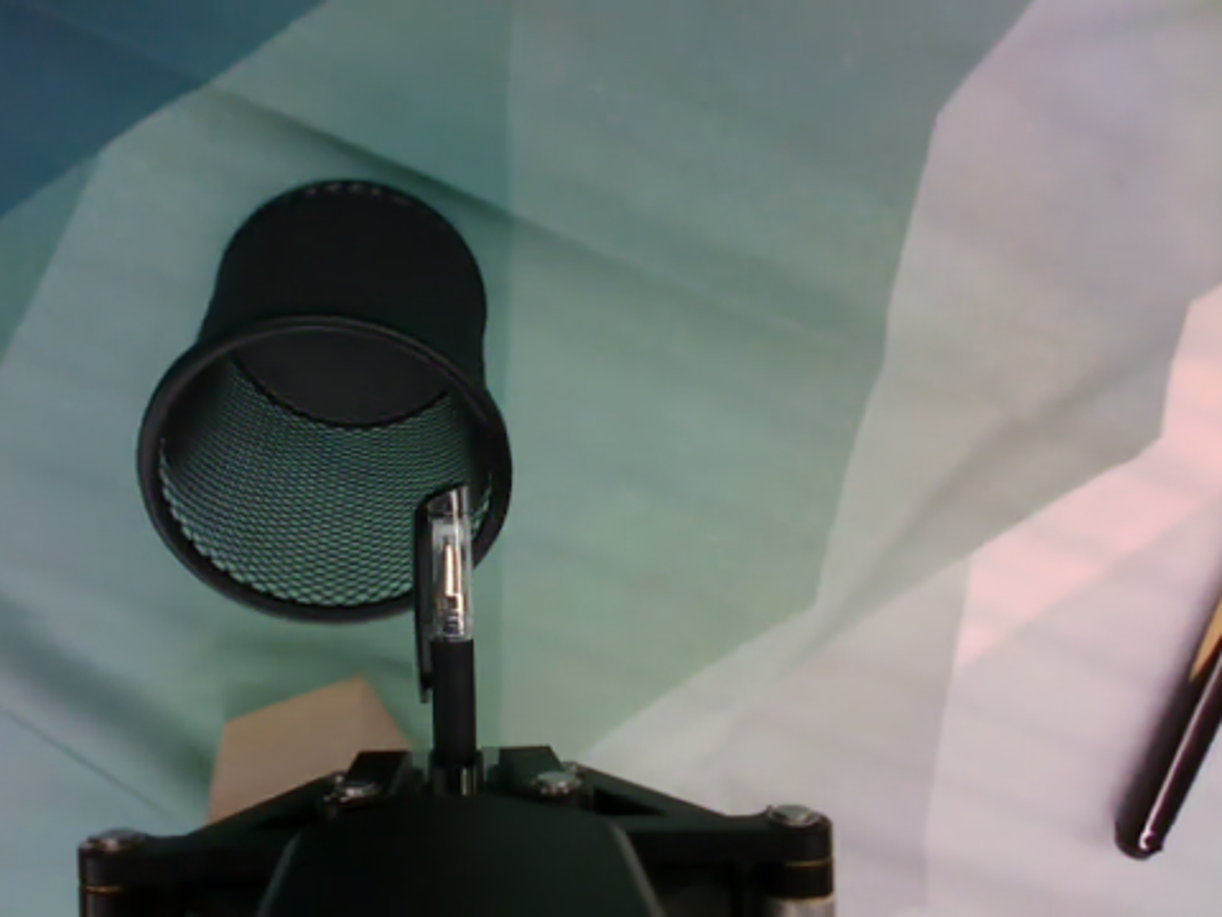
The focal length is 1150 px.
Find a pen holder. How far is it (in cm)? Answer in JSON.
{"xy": [319, 419], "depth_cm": 37.7}
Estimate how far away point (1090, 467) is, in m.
0.399
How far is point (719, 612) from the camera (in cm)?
43.1
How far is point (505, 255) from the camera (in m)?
0.350
